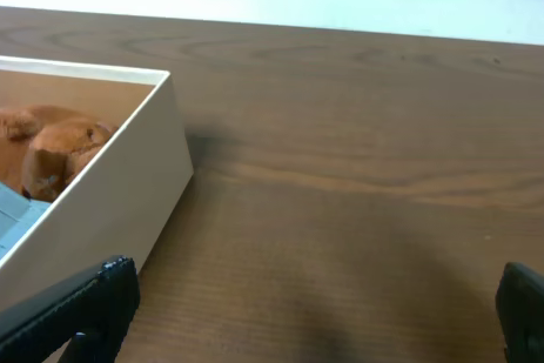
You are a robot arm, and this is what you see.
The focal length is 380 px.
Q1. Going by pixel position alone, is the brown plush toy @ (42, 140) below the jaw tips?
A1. No.

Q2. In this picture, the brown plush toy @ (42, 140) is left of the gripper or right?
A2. Confirmed: left.

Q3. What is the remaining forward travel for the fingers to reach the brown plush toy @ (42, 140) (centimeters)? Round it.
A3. Approximately 15 cm.

